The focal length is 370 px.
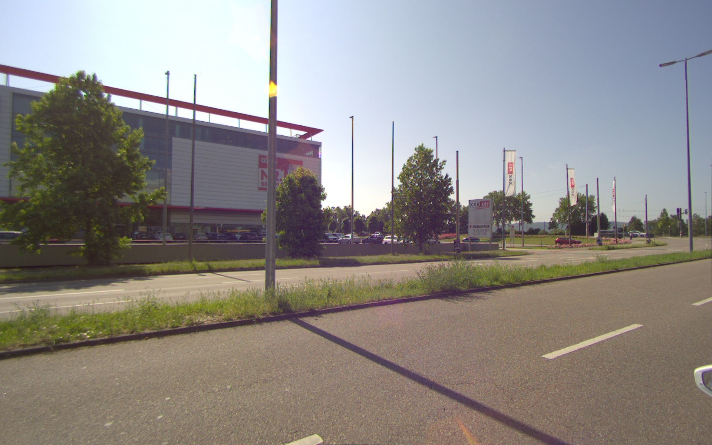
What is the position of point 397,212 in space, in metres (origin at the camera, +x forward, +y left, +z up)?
(35.37, -3.75, 1.17)

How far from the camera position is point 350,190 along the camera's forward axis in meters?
38.2

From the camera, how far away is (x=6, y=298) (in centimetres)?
915

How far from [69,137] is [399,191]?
80.0 ft

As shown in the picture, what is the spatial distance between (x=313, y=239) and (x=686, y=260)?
847 inches

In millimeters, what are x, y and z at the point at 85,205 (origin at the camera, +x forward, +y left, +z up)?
(18898, 14155, 958)

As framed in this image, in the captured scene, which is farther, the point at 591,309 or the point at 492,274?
the point at 492,274

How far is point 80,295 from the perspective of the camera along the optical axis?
9319mm

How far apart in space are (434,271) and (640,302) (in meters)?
4.16

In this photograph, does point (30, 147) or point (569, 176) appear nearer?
point (30, 147)

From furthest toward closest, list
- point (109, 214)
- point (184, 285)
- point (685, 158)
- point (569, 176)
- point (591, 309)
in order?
point (569, 176) > point (685, 158) > point (109, 214) > point (184, 285) > point (591, 309)

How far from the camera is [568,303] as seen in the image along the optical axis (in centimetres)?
730

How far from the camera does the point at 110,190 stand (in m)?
20.5

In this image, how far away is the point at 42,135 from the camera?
19421 millimetres

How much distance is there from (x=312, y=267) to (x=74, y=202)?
12202 mm

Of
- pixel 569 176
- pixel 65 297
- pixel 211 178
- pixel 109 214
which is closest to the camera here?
pixel 65 297

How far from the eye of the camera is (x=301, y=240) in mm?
27219

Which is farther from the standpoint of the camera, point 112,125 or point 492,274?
point 112,125

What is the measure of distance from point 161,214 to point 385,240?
21.8 meters

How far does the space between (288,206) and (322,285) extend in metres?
19.3

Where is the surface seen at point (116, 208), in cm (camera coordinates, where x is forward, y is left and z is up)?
(2122, 1405, 90)

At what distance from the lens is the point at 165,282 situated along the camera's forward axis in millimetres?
12021

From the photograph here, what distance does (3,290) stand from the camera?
1074 cm
